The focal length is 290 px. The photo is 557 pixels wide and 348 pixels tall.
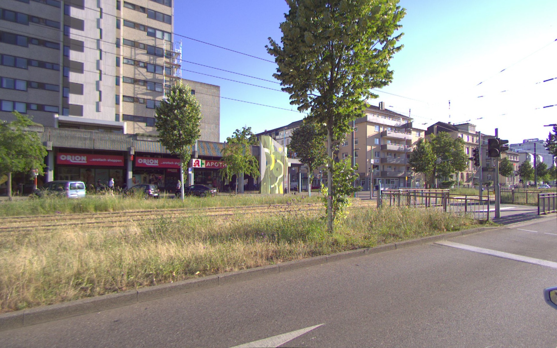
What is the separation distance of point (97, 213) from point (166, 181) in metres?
31.1

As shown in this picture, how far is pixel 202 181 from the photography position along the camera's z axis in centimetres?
5067

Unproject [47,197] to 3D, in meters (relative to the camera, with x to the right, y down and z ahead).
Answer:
(-10.13, 0.87, 12.40)

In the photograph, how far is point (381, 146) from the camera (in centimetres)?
6167

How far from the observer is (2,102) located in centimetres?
3570

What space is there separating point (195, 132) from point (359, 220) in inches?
473

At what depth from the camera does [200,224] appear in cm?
765

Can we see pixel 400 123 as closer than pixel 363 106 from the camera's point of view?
No

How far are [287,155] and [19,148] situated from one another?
3608cm

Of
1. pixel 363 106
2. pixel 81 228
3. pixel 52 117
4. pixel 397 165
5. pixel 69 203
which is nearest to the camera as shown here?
pixel 363 106

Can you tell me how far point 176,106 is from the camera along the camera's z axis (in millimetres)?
17309

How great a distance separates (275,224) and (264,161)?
113ft

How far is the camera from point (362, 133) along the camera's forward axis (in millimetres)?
60341

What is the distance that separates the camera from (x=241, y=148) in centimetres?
3449

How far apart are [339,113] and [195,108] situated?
1332 cm

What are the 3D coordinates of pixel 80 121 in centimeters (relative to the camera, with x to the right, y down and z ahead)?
(-2500, -661, 3568)

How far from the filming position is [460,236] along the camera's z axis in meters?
7.40

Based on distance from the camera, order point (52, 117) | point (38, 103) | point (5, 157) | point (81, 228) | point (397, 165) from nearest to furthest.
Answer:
point (81, 228) < point (5, 157) < point (52, 117) < point (38, 103) < point (397, 165)

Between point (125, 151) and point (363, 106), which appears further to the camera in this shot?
point (125, 151)

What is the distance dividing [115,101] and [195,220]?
43606 mm

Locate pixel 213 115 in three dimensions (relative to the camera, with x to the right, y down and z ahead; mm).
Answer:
(-13891, -12123, 59163)

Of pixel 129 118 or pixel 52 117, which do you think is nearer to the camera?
pixel 52 117

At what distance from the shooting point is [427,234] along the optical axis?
695 cm
